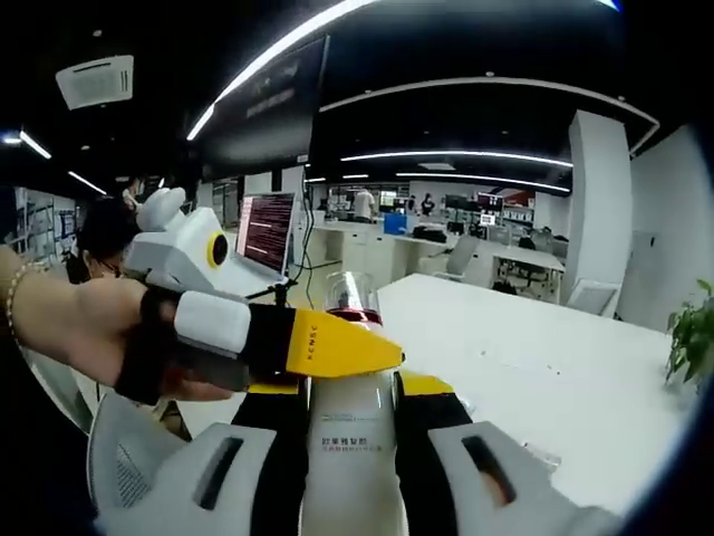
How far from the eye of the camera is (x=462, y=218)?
5.140 metres

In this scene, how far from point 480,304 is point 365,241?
2.265 meters

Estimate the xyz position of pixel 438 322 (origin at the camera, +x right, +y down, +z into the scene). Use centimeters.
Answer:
(27.0, 16.8, 70.1)

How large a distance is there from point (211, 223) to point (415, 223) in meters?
3.220

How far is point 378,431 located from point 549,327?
2.842ft

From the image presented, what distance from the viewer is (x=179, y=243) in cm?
11.2

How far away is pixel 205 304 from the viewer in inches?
3.53

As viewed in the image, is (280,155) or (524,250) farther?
(524,250)

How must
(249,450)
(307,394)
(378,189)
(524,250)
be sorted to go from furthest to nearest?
(378,189)
(524,250)
(307,394)
(249,450)

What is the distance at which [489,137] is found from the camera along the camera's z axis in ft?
11.128

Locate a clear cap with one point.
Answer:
(348, 293)

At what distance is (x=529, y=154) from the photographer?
10.953ft

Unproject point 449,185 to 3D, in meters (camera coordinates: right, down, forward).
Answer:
(2.412, -2.104, 5.370)

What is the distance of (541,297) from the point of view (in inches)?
102.94

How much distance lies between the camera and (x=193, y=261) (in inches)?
4.83

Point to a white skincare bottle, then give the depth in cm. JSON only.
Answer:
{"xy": [346, 452], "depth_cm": 7.2}

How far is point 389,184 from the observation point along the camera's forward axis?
5660mm

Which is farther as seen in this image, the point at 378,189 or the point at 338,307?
the point at 378,189

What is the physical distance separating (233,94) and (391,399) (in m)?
0.951
